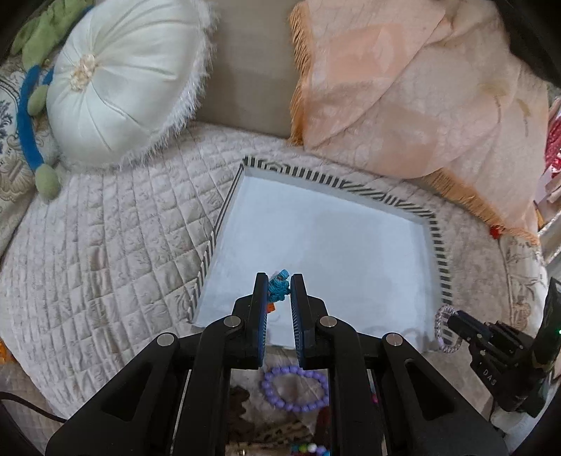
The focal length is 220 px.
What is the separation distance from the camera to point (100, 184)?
10.73 inches

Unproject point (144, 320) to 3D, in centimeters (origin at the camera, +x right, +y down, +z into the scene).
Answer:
(-15.0, 10.1, 19.6)

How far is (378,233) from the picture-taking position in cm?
30.3

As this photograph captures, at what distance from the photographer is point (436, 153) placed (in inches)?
11.68

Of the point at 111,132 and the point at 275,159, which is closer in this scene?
the point at 111,132

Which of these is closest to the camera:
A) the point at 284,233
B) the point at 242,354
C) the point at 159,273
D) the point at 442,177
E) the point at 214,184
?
the point at 242,354

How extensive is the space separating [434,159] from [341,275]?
0.283 meters

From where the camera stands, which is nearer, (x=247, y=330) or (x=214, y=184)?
(x=247, y=330)

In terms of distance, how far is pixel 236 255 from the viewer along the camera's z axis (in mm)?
252

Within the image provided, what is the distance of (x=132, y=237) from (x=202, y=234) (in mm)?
100

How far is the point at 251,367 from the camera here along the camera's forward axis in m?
0.062

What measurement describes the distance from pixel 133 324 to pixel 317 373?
21.1cm

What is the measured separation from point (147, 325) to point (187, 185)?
20.4 centimetres

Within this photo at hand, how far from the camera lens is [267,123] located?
1.302ft

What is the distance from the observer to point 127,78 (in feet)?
0.637

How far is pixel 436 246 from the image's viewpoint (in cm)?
28.5

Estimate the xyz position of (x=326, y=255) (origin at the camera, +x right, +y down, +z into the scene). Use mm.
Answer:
(62, 32, 271)

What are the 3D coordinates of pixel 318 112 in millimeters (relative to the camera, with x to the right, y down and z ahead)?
(68, -197, 320)

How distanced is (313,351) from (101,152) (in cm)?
38.7

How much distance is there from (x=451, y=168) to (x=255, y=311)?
44.4 cm

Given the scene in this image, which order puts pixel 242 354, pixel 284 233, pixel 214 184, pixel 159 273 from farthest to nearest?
pixel 214 184 > pixel 284 233 > pixel 159 273 > pixel 242 354

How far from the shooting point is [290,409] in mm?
167

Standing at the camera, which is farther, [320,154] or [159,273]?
[320,154]
